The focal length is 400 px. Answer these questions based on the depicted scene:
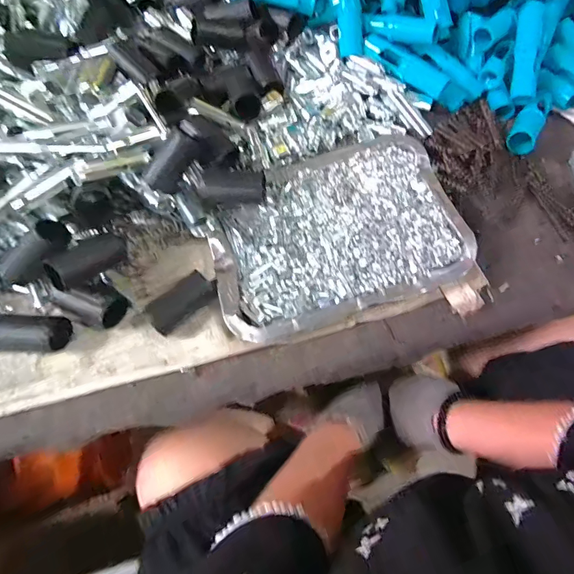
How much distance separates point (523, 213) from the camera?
0.42 metres

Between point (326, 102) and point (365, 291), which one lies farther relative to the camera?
point (326, 102)

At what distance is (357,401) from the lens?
0.52 metres

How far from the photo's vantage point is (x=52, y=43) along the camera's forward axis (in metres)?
0.51

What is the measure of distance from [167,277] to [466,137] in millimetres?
364

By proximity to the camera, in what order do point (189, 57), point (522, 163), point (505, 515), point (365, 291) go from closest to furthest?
1. point (505, 515)
2. point (365, 291)
3. point (522, 163)
4. point (189, 57)

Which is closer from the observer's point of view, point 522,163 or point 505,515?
point 505,515

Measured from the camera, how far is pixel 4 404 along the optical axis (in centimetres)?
39.8

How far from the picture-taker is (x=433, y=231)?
39.3 cm

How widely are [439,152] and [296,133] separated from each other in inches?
6.59

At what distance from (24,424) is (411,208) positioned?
40.1 centimetres

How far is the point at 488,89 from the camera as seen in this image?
465mm

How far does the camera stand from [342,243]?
39.7cm

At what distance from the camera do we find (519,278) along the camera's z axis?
0.40 meters

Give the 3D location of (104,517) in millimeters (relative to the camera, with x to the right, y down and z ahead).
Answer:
(-280, 356, 731)

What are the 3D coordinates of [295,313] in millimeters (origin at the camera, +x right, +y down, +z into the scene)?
(10, 22, 392)

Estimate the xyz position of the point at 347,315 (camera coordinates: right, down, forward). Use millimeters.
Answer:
(61, 25, 391)

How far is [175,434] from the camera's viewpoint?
510mm

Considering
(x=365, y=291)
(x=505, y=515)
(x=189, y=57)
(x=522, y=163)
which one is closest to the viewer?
(x=505, y=515)

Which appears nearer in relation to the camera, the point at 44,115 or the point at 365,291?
the point at 365,291

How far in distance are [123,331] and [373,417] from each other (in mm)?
311

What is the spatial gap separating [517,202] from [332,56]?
30.2cm

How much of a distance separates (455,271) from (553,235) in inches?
5.39
